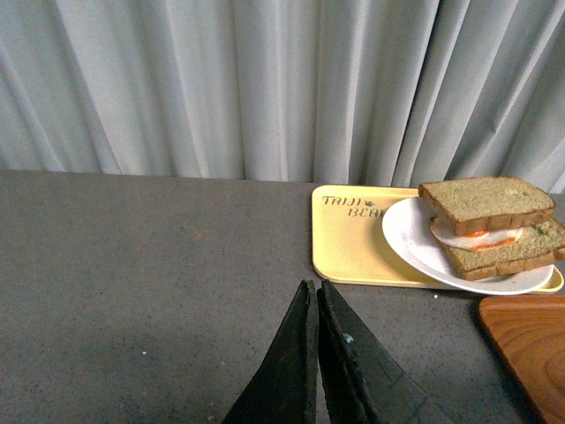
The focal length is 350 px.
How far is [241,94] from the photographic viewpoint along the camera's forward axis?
0.575 meters

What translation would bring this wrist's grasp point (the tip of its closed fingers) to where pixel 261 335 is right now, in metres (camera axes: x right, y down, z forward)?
(-0.030, 0.103, 0.268)

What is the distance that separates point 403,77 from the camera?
1.712 feet

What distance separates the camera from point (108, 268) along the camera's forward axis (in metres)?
0.460

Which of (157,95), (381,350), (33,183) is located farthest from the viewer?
(33,183)

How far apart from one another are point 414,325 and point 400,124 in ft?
1.073

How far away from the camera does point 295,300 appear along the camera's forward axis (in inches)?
3.46

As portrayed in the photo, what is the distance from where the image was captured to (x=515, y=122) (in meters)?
0.577

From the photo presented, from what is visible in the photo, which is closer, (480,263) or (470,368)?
(470,368)

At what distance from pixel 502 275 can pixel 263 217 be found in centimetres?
33.3

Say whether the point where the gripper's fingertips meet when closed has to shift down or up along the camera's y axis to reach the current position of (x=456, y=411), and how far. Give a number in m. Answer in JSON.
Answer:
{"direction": "down", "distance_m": 0.148}

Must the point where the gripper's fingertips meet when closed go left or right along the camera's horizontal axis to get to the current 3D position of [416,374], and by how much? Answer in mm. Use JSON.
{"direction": "right", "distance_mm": 119}

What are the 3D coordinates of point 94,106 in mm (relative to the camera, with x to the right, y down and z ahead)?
(-304, -179, 568)

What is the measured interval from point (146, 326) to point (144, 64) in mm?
416

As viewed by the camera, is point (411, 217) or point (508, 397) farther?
point (411, 217)

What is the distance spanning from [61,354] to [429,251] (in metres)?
0.444

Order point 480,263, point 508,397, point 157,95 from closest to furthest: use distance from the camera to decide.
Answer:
point 508,397 < point 480,263 < point 157,95

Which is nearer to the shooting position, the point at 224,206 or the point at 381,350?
the point at 381,350

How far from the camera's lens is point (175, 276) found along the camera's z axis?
1.463ft

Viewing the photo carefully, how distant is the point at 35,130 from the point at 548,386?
81.3 centimetres

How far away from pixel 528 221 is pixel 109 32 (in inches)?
25.21

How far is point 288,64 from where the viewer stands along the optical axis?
1.804 ft

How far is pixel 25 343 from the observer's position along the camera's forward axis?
0.363 meters

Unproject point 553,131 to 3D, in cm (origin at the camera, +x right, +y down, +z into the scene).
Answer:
(43.0, -13.5, 55.3)

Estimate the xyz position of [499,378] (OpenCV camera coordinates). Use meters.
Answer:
(0.205, 0.152, 0.329)

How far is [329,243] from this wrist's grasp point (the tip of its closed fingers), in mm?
398

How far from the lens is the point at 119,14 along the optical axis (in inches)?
20.59
